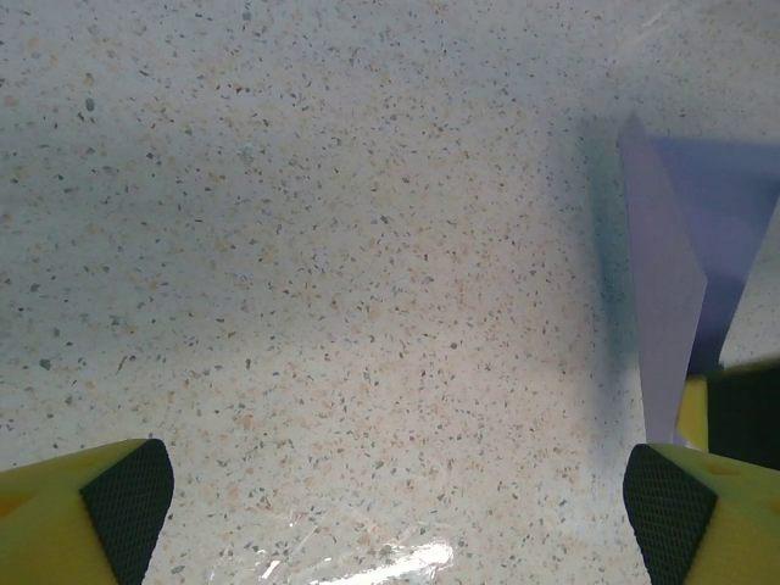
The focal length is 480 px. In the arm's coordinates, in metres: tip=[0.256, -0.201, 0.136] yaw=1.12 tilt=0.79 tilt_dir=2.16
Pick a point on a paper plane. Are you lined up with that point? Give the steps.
Paper plane: at (664, 305)
Where the gripper would land if lowered straight down: (265, 421)
Error right in the image ~ 0.191 m
Error up in the image ~ 0.057 m
Image right, in the arm's axes = (cos(yaw), sin(yaw)) = (cos(1.12), sin(1.12)) = (0.436, 0.900)
Image up, in the arm's axes = (-sin(yaw), cos(yaw)) = (-0.900, 0.436)
Move = error right * image right + error up * image up = 0.191 * (0.436, 0.900) + 0.057 * (-0.900, 0.436) = (0.032, 0.197) m
New position = tip + move = (0.256, -0.201) + (0.032, 0.197) = (0.288, -0.004) m
Distance to move = sqrt(0.032**2 + 0.197**2) = 0.200 m
Lined up (within 0.02 m)? 0.200 >= 0.02, so no
